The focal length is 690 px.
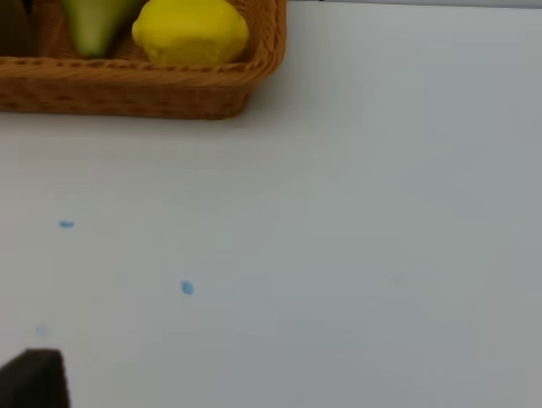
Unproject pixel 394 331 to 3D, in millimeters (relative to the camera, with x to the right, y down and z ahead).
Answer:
(77, 80, 429)

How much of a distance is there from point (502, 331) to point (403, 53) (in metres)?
0.287

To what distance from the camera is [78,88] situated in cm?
51.4

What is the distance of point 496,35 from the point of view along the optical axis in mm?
641

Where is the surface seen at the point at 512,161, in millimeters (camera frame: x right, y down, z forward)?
(188, -33, 531)

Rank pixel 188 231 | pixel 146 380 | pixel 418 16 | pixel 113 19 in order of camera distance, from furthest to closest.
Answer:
pixel 418 16 → pixel 113 19 → pixel 188 231 → pixel 146 380

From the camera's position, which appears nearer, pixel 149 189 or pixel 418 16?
pixel 149 189

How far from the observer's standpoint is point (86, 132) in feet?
1.774

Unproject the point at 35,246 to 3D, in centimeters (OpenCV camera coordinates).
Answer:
(-15.4, 2.8, 46.7)

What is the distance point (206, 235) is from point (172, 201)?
4.0 cm

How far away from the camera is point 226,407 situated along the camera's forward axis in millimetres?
395

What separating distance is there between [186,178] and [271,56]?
109mm

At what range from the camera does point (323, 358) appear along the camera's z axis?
16.38 inches

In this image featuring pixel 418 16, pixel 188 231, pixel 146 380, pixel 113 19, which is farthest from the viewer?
pixel 418 16

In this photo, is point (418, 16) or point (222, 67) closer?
point (222, 67)

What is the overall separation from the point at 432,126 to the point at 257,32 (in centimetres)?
16.5

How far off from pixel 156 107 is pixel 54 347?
0.201m

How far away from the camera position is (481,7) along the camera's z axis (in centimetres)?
67.0

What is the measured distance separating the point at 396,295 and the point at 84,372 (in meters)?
0.197

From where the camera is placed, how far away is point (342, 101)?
0.573 meters

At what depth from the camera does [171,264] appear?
0.460 meters

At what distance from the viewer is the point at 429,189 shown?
50.9 centimetres
